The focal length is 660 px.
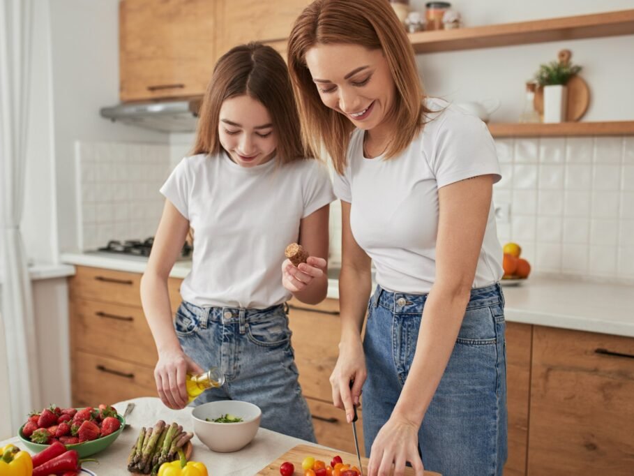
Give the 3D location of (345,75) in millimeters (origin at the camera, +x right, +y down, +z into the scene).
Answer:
(47, -266, 1087)

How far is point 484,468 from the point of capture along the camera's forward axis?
46.1 inches

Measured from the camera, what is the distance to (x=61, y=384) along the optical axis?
3178 millimetres

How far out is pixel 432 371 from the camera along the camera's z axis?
3.44ft

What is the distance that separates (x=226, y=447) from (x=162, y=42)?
2489mm

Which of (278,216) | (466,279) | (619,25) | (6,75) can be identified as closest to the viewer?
(466,279)

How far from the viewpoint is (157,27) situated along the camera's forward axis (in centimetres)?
322

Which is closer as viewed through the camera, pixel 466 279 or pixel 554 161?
pixel 466 279

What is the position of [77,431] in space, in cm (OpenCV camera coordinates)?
(-42, 34, 115)

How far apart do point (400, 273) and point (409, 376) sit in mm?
219

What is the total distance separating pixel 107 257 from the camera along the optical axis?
2.99 meters

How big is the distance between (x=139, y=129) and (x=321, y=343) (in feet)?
5.63

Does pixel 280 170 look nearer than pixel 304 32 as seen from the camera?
No

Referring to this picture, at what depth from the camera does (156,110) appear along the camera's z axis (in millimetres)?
3003

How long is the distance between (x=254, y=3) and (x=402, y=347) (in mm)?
2084

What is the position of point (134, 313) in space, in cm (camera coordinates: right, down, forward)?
(-81, 34, 294)

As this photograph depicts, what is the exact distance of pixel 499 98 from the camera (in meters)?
2.55

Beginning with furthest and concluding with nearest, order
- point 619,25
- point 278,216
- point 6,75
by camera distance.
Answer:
point 6,75 > point 619,25 > point 278,216

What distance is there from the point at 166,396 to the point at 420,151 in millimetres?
653

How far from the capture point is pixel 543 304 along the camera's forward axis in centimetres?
203

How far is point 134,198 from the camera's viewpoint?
3.45 metres

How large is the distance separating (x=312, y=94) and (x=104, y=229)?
2309mm
